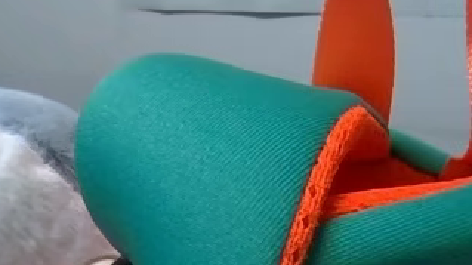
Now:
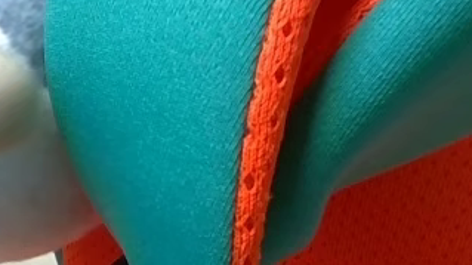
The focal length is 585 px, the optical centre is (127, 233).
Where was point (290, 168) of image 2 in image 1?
moved
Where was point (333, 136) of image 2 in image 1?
moved
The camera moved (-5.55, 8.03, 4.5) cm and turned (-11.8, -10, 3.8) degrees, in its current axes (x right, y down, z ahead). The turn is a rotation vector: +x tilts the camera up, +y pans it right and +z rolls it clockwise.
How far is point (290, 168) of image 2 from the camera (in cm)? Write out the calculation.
Match in image 1: it moved, so can't triangulate
Estimated depth ≈ 7.2 cm
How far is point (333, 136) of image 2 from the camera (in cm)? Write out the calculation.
Match in image 1: it moved, so can't triangulate
Estimated depth ≈ 6.9 cm
